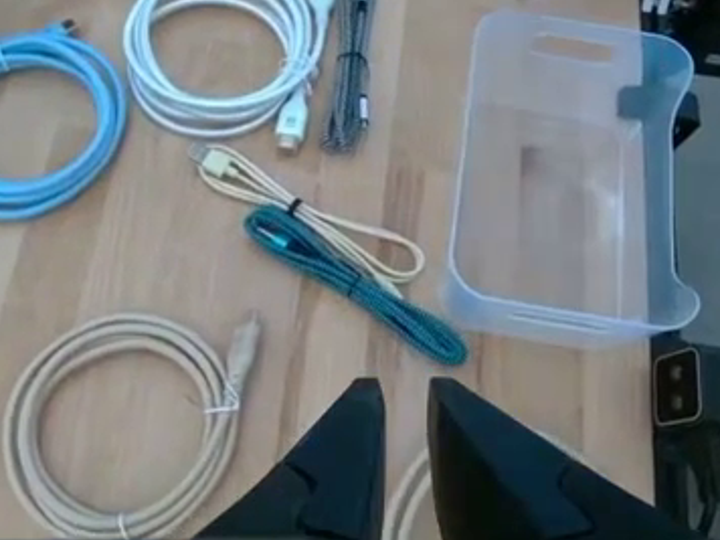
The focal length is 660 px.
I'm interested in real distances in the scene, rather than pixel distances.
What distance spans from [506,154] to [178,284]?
0.246 m

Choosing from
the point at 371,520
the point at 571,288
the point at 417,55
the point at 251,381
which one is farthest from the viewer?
the point at 417,55

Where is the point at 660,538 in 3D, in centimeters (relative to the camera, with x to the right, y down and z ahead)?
(2.7, 2.4, 5.8)

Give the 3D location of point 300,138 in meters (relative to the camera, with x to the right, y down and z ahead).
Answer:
(-0.042, -0.092, 0.459)

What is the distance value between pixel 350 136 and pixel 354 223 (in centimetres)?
6.5

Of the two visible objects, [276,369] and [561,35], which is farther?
[561,35]

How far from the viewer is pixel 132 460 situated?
14.97 inches

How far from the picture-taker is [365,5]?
500mm

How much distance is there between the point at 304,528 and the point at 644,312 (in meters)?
0.426

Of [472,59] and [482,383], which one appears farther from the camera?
[472,59]

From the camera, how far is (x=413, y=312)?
41.5cm

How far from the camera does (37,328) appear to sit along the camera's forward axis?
1.328 feet

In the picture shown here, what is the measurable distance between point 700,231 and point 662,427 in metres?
1.150

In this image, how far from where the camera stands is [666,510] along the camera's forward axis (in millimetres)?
394

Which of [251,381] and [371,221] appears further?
[371,221]

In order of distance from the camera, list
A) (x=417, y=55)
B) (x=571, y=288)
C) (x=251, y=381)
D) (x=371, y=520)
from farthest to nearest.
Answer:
(x=417, y=55)
(x=571, y=288)
(x=251, y=381)
(x=371, y=520)

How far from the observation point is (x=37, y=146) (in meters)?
0.450

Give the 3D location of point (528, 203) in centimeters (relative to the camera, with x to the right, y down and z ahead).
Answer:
(11.7, -4.6, 46.2)

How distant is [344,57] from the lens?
0.482 m

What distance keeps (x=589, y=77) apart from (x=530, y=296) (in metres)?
0.187

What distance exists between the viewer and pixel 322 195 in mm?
452

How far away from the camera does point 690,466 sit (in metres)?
0.392

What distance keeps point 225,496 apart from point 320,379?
0.089m
